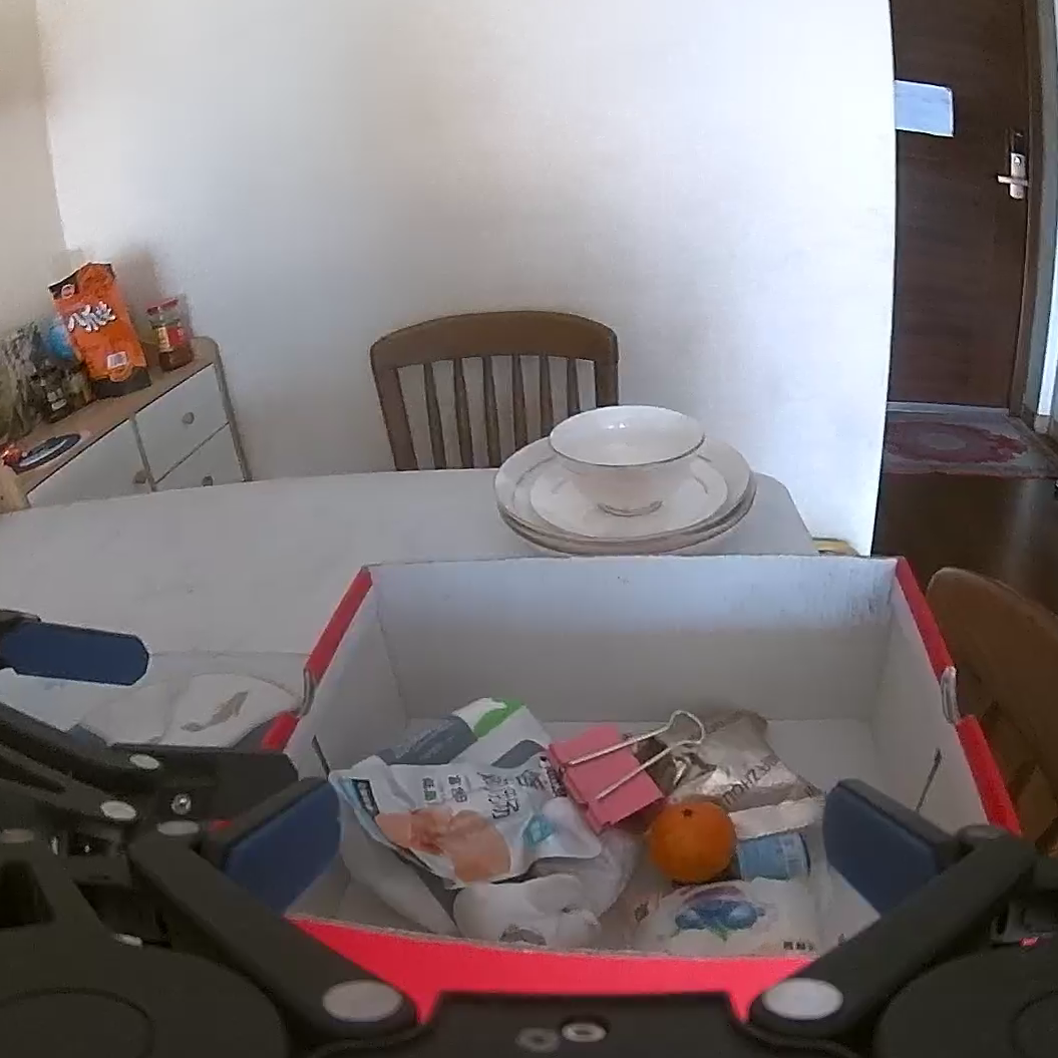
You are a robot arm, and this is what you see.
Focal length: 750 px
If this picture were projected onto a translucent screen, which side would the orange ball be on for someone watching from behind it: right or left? left
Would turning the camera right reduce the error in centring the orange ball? yes
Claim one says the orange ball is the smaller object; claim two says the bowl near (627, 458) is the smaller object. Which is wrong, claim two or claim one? claim two
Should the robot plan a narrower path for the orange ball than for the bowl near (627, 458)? yes
